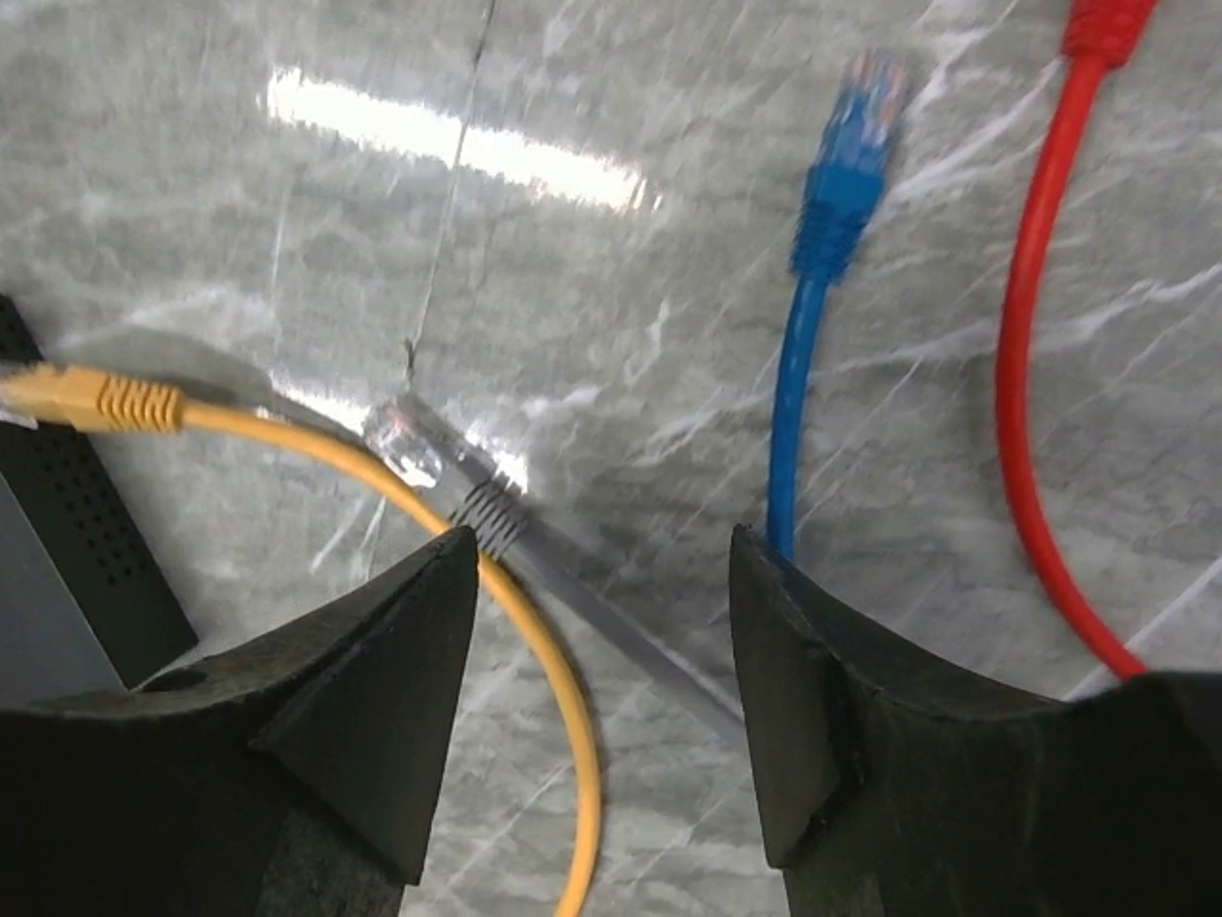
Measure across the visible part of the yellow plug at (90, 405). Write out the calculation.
Physical size ≈ 1.4 cm
Edges: (88, 431), (94, 368)
Size in pixels = sqrt((94 - 88)^2 + (431 - 368)^2) = 63 px
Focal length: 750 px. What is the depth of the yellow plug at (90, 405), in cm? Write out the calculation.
Depth = focal length * physical size / size in pixels = 750 * 1.4 / 63 = 16.7 cm
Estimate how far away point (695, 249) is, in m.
0.160
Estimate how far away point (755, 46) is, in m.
0.150
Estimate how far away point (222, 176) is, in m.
0.169
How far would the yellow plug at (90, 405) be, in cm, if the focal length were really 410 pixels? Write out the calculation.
Depth = focal length * physical size / size in pixels = 410 * 1.4 / 63 = 9.1 cm
